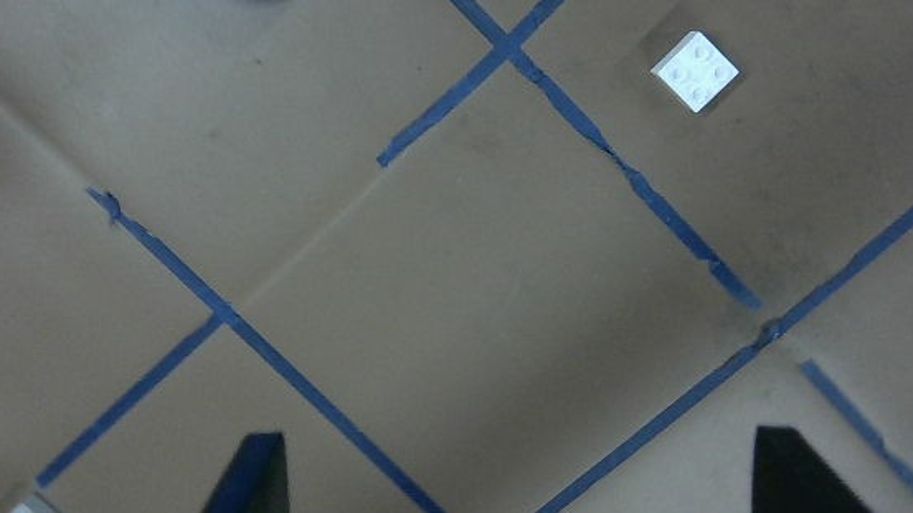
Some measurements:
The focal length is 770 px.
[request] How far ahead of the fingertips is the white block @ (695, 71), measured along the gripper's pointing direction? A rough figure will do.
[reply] Roughly 0.27 m
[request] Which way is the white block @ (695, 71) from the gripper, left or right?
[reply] Right
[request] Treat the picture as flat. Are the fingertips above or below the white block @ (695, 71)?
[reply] Below
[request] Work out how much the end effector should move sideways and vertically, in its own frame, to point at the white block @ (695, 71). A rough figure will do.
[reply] Right: 0.12 m, up: 0.08 m
